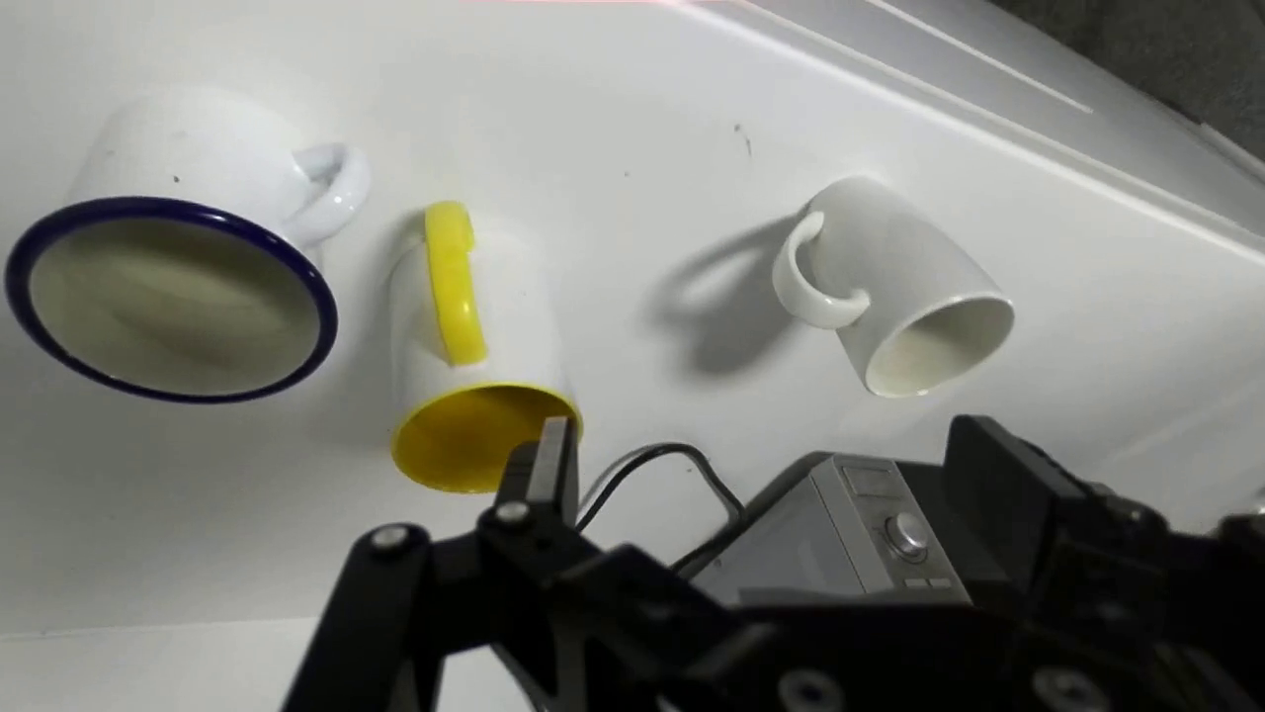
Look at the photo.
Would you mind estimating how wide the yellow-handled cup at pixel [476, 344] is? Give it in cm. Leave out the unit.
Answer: 7.1
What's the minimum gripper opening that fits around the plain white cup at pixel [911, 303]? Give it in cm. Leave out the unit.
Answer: 6.5
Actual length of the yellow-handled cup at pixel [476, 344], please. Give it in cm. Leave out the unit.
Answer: 12.0
